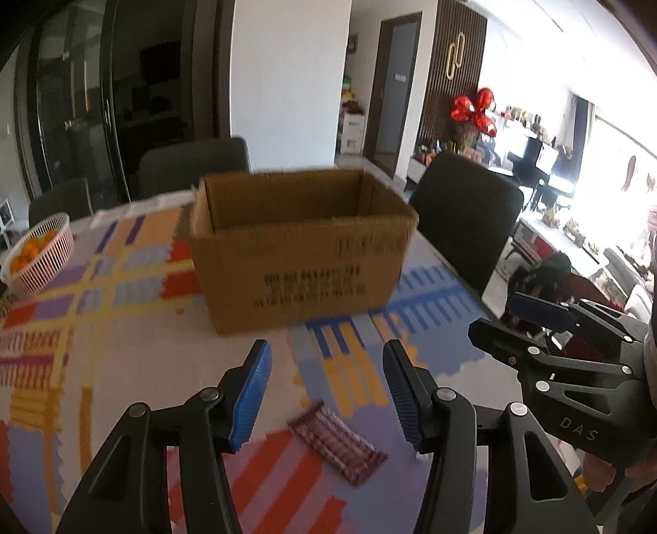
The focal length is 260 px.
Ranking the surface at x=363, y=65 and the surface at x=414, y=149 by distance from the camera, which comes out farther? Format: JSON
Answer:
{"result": "surface at x=363, y=65"}
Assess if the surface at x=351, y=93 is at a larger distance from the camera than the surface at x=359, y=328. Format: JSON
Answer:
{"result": true}
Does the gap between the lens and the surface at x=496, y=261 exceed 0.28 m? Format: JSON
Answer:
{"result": true}
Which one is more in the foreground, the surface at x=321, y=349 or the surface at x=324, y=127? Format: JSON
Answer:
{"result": "surface at x=321, y=349"}
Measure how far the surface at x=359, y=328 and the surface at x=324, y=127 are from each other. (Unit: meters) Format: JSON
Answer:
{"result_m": 1.30}
